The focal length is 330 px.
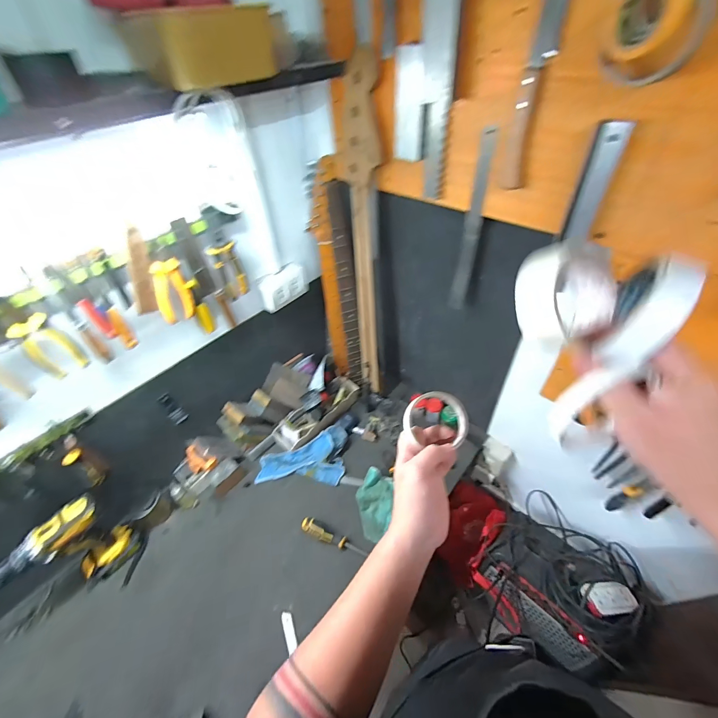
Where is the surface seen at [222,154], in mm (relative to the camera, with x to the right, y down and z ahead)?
(-269, -402, 653)

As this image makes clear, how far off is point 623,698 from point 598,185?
0.96 metres

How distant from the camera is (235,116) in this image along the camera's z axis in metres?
0.62

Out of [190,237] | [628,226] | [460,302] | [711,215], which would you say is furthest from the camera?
[460,302]

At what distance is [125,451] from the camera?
0.75 meters

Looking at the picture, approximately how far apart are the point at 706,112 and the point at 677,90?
0.04 metres

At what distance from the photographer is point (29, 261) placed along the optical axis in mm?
488

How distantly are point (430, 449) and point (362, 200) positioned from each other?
54.4 cm

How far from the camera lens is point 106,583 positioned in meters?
0.74

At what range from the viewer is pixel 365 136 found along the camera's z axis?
24.55 inches

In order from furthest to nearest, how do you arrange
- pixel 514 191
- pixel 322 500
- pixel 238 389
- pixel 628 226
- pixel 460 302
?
pixel 238 389 > pixel 322 500 > pixel 460 302 > pixel 514 191 > pixel 628 226

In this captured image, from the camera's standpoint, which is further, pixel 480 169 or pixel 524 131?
pixel 480 169

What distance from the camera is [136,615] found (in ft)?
2.32

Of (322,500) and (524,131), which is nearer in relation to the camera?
(524,131)

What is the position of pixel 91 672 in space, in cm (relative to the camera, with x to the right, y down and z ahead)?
(-51.9, 60.6, 64.4)

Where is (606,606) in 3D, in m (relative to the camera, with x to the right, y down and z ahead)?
(0.542, 0.542, 0.728)

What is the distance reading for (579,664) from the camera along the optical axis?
771mm

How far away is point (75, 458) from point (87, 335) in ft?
0.87

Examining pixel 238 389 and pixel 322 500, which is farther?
pixel 238 389

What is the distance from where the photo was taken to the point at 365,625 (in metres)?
0.35

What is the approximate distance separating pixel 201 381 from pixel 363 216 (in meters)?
0.57

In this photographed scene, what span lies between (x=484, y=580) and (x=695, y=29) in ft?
3.50

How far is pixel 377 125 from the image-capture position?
23.73 inches
